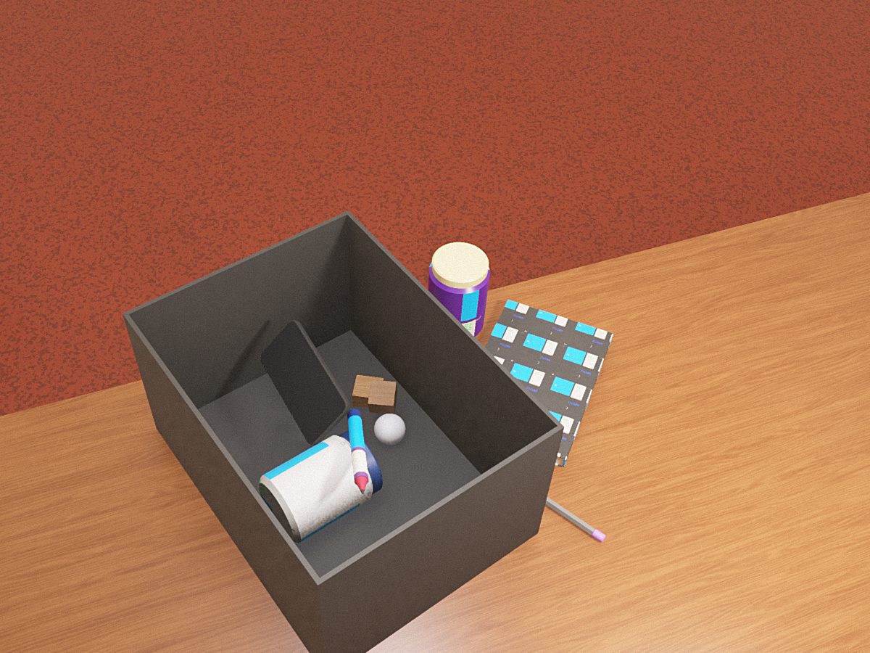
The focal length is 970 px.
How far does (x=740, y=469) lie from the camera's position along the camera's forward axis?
1.23 metres

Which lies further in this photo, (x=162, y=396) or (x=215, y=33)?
(x=215, y=33)

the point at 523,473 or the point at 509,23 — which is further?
the point at 509,23

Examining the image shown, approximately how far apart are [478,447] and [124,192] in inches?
62.86

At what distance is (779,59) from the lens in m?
2.98

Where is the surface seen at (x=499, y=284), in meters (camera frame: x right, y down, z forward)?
(0.152, -0.101, 2.295)

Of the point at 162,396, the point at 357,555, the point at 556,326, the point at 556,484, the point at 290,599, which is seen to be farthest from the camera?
the point at 556,326

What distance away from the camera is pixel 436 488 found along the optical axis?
3.910ft

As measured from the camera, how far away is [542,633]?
107.8 centimetres

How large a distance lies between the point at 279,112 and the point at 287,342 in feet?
5.39

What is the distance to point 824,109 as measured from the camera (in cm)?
282.1

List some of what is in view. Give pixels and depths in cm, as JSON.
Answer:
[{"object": "ball", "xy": [389, 429], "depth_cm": 120.3}, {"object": "marker", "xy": [357, 449], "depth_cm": 109.5}]

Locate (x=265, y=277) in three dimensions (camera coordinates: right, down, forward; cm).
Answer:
(-20.6, -5.9, 117.3)

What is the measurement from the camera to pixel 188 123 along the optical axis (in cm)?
264.4

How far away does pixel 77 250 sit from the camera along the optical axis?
230.5 cm

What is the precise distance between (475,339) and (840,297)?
2.230 feet

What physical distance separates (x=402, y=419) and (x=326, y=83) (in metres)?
1.80

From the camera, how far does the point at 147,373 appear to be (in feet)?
3.63
